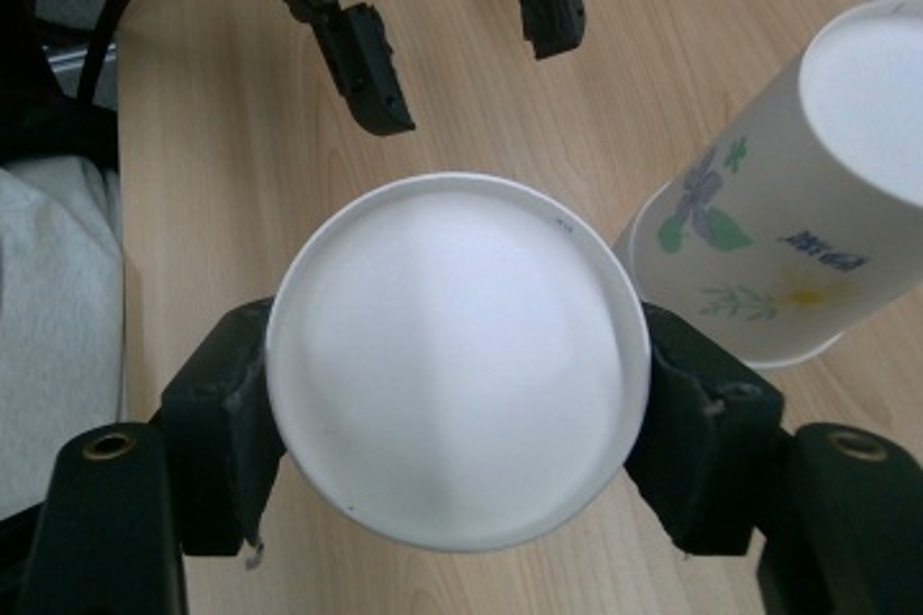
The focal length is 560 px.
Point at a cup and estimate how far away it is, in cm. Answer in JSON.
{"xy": [778, 242], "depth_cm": 12.9}
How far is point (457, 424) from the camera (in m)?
0.078
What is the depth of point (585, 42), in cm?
33.4
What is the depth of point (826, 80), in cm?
11.5
